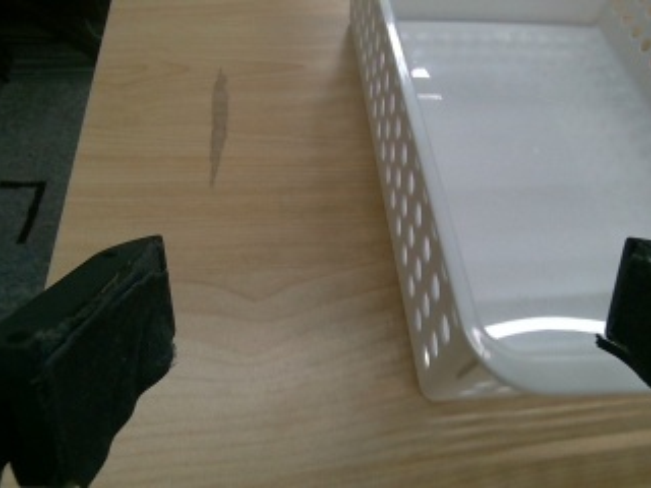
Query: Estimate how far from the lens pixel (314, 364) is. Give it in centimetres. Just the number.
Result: 18.7
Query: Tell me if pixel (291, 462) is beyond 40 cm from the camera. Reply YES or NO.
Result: NO
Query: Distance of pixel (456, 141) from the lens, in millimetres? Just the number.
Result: 257
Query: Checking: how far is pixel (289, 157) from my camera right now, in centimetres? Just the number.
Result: 24.6
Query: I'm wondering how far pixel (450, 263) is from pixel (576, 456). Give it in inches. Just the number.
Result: 4.4
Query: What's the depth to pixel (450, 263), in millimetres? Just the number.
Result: 128
